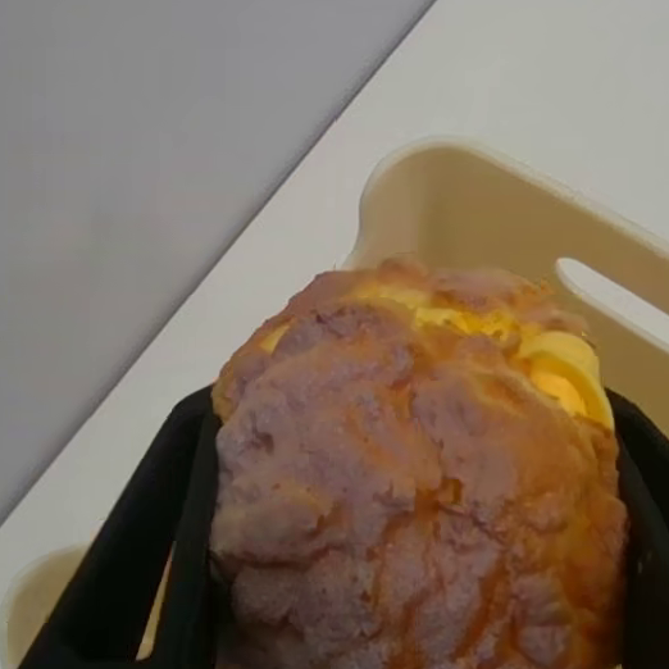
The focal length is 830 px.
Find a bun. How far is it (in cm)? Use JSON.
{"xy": [421, 526], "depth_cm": 9.9}
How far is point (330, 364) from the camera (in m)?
0.11
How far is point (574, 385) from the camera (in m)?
0.12
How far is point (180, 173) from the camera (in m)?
0.27
